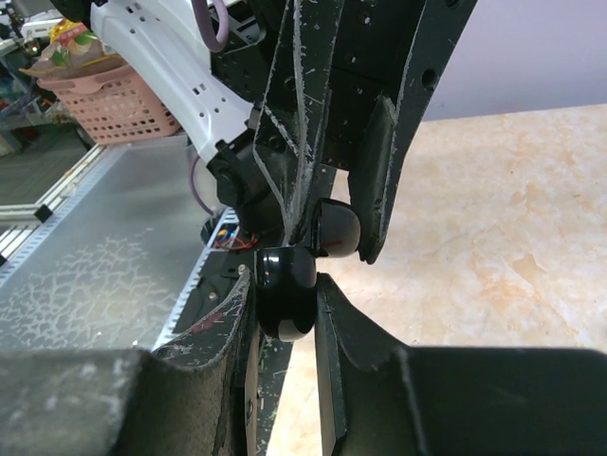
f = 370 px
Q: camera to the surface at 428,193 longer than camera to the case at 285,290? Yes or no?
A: Yes
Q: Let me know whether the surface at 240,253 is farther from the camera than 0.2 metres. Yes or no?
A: Yes
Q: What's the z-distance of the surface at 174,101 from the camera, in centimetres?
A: Looks like 41.4 centimetres.
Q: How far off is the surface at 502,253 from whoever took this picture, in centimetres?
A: Maybe 41.9 centimetres.
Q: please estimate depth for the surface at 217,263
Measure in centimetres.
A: Estimated at 50.8 centimetres.
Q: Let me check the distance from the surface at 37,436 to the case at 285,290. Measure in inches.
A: Approximately 3.3 inches.
